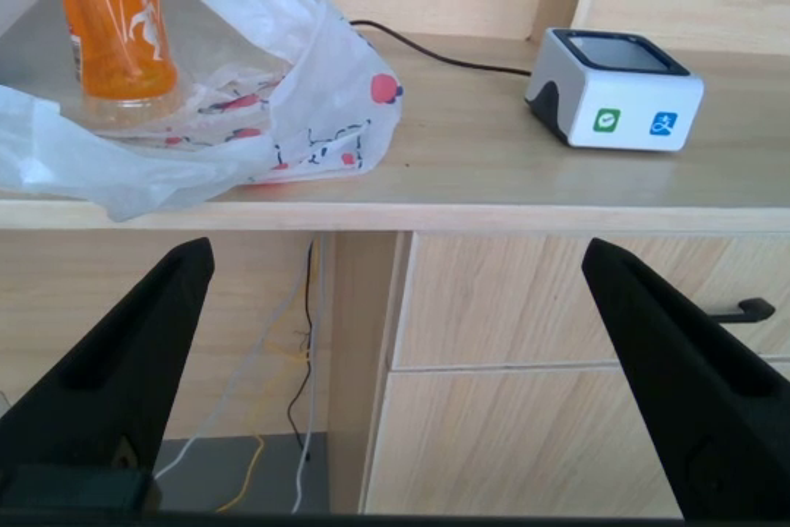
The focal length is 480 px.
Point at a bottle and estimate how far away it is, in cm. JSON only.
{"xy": [128, 73], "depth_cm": 33.0}
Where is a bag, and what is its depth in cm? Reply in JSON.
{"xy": [287, 117], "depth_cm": 27.3}
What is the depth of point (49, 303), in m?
0.857
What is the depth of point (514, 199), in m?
0.295
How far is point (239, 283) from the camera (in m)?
0.843
